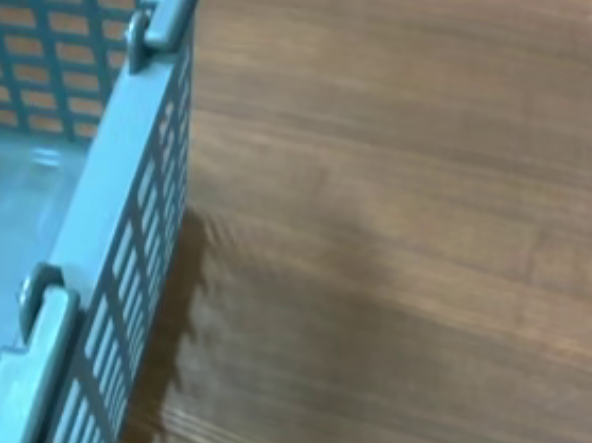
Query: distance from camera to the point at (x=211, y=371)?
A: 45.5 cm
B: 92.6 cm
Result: A: 45.5 cm
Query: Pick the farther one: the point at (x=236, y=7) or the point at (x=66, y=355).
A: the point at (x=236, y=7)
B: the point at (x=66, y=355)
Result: A: the point at (x=236, y=7)
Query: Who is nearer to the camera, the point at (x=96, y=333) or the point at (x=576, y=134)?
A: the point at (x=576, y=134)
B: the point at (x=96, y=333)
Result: B: the point at (x=96, y=333)
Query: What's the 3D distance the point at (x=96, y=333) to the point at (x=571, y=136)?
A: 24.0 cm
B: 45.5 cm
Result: B: 45.5 cm
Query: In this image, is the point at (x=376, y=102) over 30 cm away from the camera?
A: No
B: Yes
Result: B: Yes
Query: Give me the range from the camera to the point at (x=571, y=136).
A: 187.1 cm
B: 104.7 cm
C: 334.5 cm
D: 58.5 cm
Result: D: 58.5 cm
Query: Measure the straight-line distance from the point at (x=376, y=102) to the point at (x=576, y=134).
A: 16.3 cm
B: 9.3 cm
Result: A: 16.3 cm
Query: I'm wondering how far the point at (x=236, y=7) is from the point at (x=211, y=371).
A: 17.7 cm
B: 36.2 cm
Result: B: 36.2 cm
